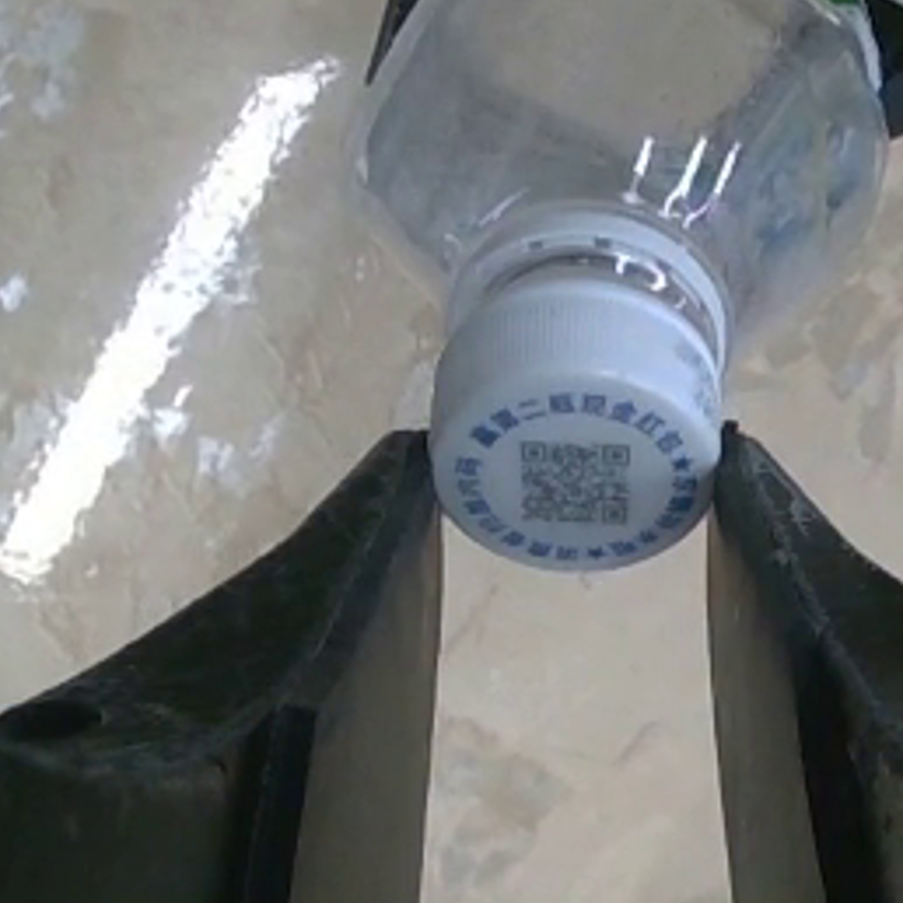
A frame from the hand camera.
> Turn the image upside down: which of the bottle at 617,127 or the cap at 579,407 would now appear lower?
the bottle
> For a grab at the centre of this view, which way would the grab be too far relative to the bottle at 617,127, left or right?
left
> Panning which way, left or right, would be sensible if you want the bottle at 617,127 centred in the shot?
right
